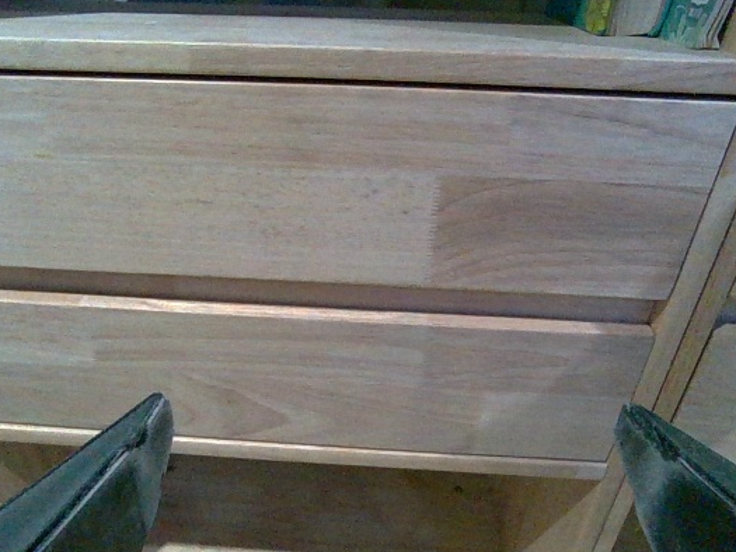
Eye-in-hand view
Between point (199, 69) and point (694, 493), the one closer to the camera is point (694, 493).
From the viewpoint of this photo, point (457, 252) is 37.7 cm away.
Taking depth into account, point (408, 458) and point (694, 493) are 41.4 cm apart.
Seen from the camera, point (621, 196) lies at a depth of 35.3 cm.
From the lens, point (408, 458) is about 47.8 cm away.
